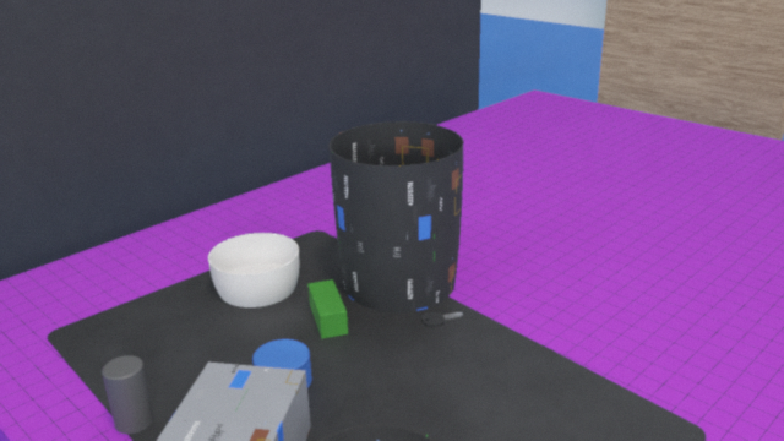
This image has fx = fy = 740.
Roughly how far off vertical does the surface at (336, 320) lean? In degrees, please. ~1 degree
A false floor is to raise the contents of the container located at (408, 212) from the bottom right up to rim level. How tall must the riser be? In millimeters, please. ~150 mm
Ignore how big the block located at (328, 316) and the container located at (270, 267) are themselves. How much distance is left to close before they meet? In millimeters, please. ~24 mm
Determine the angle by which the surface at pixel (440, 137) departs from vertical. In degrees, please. ~0 degrees
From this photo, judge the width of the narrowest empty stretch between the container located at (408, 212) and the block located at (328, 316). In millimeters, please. ~14 mm
